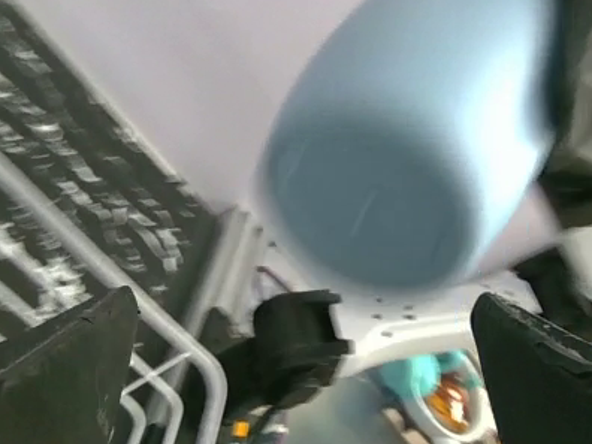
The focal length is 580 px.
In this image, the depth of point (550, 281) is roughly 542 mm.
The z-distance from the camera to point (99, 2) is 691 mm.
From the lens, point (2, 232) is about 455 mm away.
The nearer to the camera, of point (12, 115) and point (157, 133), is point (12, 115).
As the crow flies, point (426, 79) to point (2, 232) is 412 mm.
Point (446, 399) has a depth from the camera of 887 mm.
